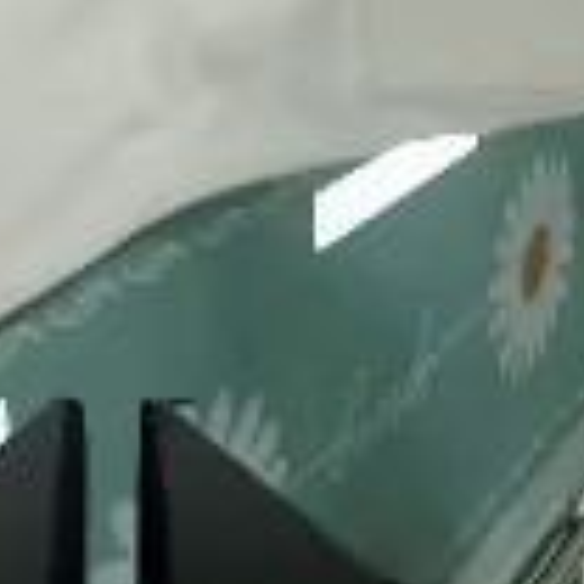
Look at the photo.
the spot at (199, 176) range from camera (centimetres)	41
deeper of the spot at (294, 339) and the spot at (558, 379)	spot at (558, 379)
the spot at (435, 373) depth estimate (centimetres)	59
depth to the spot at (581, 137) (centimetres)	72
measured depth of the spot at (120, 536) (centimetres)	40
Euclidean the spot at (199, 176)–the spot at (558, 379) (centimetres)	39
